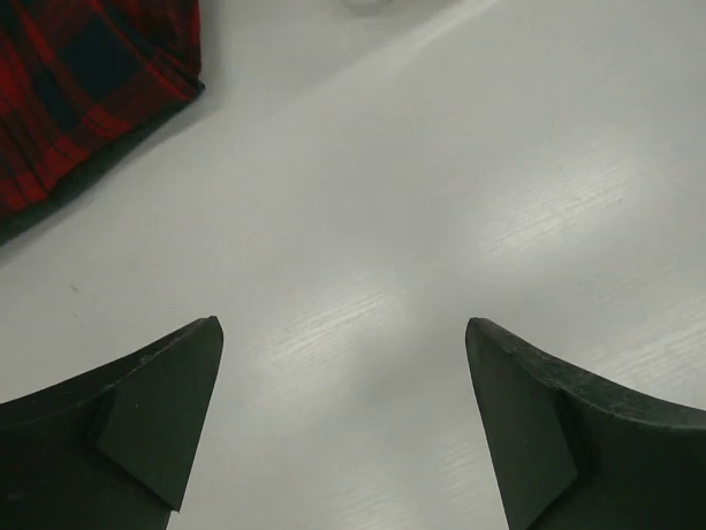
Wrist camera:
The camera is separated from the spot at (12, 301) by 368 millimetres.
Of the spot at (213, 137) and the spot at (577, 399), nearest the camera position is the spot at (577, 399).
The image puts the spot at (379, 138) at a depth of 348 millimetres.
The scene depth at the spot at (569, 61) is 338 millimetres.
The spot at (569, 490) is at a depth of 75 millimetres.
